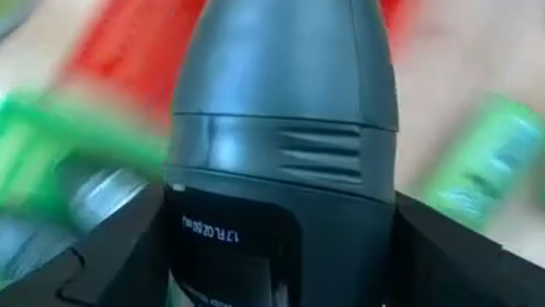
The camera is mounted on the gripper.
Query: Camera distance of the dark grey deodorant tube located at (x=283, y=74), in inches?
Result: 3.2
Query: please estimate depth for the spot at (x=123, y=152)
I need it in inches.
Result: 9.4
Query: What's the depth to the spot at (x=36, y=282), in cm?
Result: 6.2
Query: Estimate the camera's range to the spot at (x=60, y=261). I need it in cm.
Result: 6.9
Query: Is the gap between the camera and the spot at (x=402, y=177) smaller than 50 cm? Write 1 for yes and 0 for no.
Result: 1
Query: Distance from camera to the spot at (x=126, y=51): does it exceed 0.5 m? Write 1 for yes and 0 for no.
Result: 0
